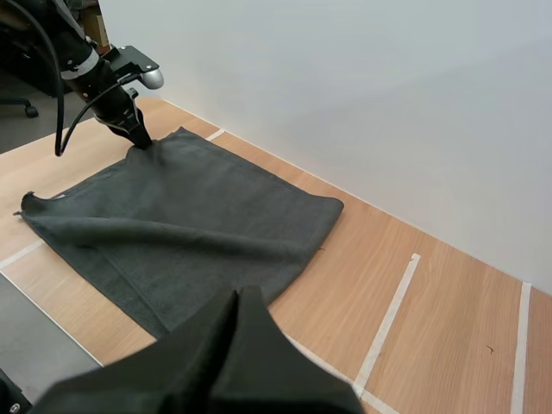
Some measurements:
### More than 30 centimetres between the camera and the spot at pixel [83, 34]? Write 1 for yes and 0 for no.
1

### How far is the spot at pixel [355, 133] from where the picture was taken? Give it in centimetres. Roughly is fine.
It's roughly 54 centimetres from the lens.

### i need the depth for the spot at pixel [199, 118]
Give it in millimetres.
724 millimetres, roughly.

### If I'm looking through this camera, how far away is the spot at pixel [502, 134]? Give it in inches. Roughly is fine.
About 17 inches.

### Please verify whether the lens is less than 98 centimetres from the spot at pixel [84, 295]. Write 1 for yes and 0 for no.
1

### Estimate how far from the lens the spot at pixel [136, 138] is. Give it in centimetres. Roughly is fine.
Roughly 55 centimetres.

